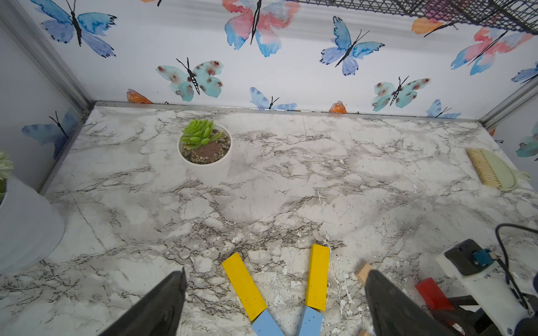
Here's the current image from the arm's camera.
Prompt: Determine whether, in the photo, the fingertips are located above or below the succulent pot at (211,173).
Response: Below.

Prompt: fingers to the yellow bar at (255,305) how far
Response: 23.5 cm.

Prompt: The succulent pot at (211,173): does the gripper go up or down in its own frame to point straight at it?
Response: Down.

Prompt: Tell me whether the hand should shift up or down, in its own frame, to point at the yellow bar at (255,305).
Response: Down.

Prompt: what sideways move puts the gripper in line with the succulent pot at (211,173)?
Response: 10.6 cm to the left.

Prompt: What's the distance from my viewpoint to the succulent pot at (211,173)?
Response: 33.7 cm.

